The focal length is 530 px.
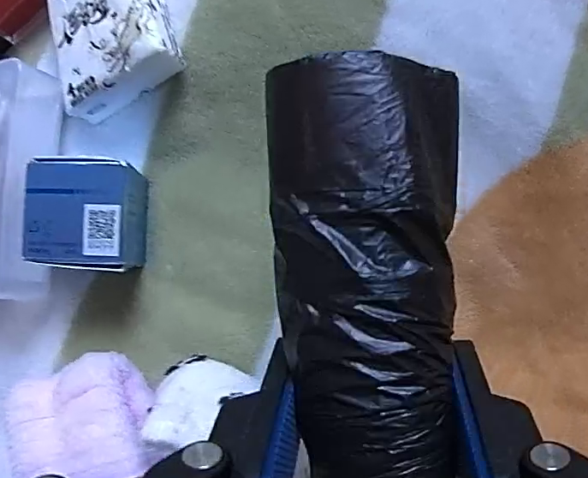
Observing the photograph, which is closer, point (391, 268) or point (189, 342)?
point (391, 268)

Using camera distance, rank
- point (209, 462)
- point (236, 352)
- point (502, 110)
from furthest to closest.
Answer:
1. point (236, 352)
2. point (502, 110)
3. point (209, 462)

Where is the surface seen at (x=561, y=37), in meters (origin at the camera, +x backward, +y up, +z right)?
(-0.130, 0.059, 0.076)

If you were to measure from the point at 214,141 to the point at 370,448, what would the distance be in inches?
3.98

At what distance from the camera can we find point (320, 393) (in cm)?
10.2

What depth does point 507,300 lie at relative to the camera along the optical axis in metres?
0.13

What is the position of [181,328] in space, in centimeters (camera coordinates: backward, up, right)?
(-15.6, -2.7, -3.4)

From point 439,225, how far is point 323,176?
0.03 metres

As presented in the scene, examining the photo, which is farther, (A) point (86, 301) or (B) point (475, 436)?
(A) point (86, 301)

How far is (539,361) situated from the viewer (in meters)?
0.13

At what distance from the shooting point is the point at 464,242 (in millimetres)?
136

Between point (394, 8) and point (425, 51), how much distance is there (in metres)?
0.02

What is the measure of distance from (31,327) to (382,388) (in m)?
0.13

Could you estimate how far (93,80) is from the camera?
5.98 inches

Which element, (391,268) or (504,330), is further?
(504,330)

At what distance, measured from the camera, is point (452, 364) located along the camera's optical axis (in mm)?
104

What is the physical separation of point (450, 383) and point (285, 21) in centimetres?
11.2

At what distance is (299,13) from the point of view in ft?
0.49

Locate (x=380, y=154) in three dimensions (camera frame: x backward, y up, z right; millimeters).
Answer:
(-98, 16, 16)

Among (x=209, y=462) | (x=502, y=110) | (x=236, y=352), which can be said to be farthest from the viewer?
(x=236, y=352)

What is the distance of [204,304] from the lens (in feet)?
0.51

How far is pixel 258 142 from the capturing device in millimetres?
156
